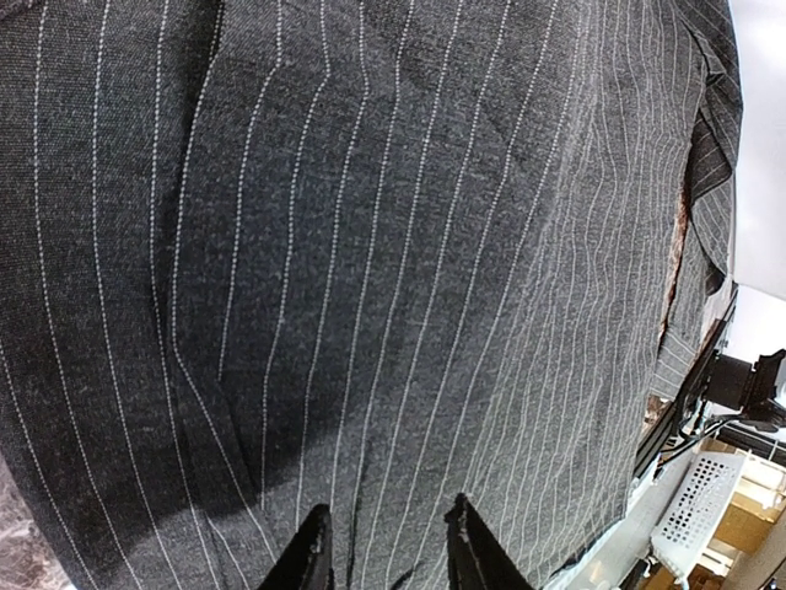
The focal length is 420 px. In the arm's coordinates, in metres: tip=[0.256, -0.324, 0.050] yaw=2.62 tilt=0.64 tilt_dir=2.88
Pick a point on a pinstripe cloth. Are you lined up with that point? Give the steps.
Pinstripe cloth: at (334, 251)
Spot straight below the gripper: (332, 462)
Gap right in the image ~ 0.005 m
Gap up in the image ~ 0.061 m
Image right, in the arm's axes = (cos(yaw), sin(yaw)) = (cos(2.62), sin(2.62)) = (-0.867, 0.498)
Image up, in the arm's axes = (-sin(yaw), cos(yaw)) = (-0.498, -0.867)
Move = gap right * image right + gap up * image up = 0.005 * (-0.867, 0.498) + 0.061 * (-0.498, -0.867) = (-0.035, -0.050) m
Target = tip + move = (0.256, -0.324) + (-0.035, -0.050) = (0.221, -0.374) m
Length of the move = sqrt((-0.035)**2 + (-0.050)**2) = 0.061 m
Lined up (within 0.02 m)? 0.061 >= 0.02, so no
